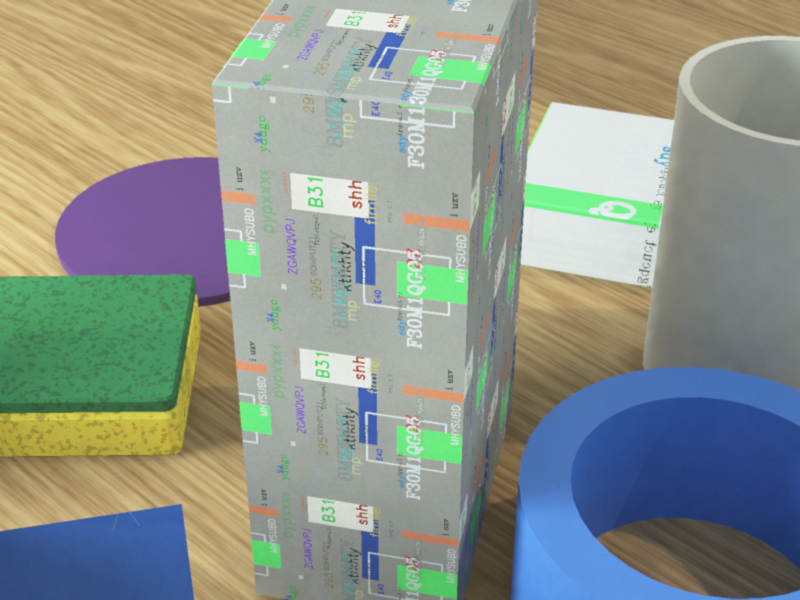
Prompt: The point at column 407, row 270 and the box at column 596, row 193: which is further from the camera?
Response: The box at column 596, row 193

Prompt: Find the distance between the point at column 81, row 122 and the camera.
Response: 0.631 metres

Prompt: How far off is the point at column 612, row 587 from whoever took this picture?
Response: 0.343 metres

Prompt: What distance separates the point at column 768, row 343 from the camera?
Response: 0.437 metres

Prompt: Need depth of the point at column 476, row 461 from the camera.
Response: 0.389 metres

Prompt: Quick one: the point at column 29, row 593 or the point at column 135, row 423, which is farther out from the camera?
Response: The point at column 135, row 423

Prompt: Distance between the box at column 596, row 193 and the point at column 476, row 461 please
Response: 0.170 metres

Prompt: What's the as-the-crow-flies distance from the point at column 768, row 343 to the point at column 29, row 593?
Response: 0.233 metres

